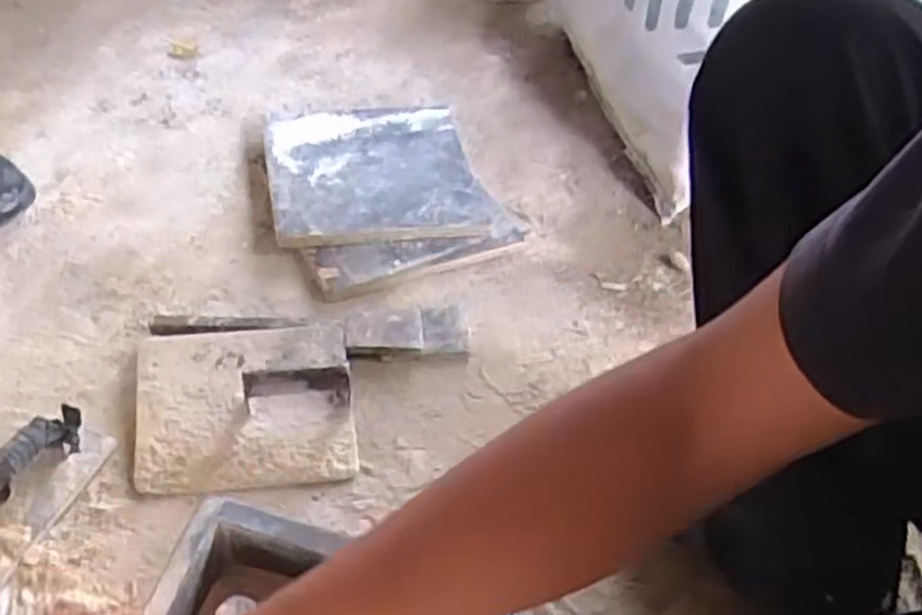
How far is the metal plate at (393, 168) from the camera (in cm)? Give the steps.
Opposite edges: (271, 216), (495, 200)
True span ~ 27.9 cm
Span in pixels = sqrt((495 - 271)**2 + (216 - 200)**2) = 225 px
Focal length ~ 810 px
Depth = focal length * true span / span in pixels = 810 * 27.9 / 225 = 100.4 cm
